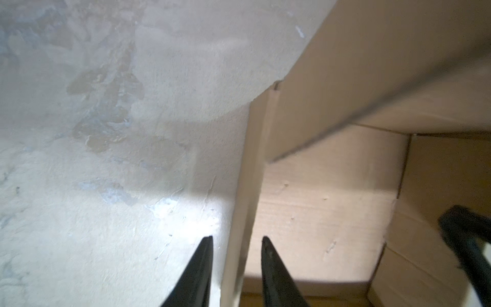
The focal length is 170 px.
In the gripper's forward direction, the gap from the tips to the paper box @ (318, 212) measures 48 millimetres.
Relative to the end effector, the paper box @ (318, 212) falls on the right.
